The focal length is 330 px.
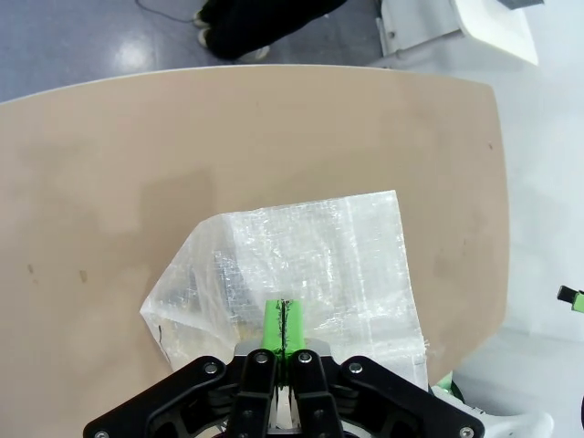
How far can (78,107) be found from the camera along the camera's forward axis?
0.264 meters

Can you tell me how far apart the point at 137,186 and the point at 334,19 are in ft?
5.651

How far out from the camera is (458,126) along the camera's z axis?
0.558 m

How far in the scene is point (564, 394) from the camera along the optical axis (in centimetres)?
106.7

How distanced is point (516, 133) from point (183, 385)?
1.519 metres

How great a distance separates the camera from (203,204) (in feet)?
1.114

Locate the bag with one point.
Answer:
(310, 275)

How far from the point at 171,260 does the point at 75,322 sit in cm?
12.5

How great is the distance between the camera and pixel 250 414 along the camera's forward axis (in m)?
0.078

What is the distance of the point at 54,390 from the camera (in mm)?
262

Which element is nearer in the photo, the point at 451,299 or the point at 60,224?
the point at 60,224

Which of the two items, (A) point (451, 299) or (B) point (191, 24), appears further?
(B) point (191, 24)

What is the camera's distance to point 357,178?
0.439 m

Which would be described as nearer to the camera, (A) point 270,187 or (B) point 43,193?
(B) point 43,193

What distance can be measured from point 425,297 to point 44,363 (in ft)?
1.840

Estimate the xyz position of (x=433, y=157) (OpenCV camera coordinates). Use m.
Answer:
(0.230, -0.135, 0.520)

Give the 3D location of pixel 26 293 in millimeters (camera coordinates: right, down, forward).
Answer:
(-276, 57, 249)

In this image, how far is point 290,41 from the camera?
4.664 ft
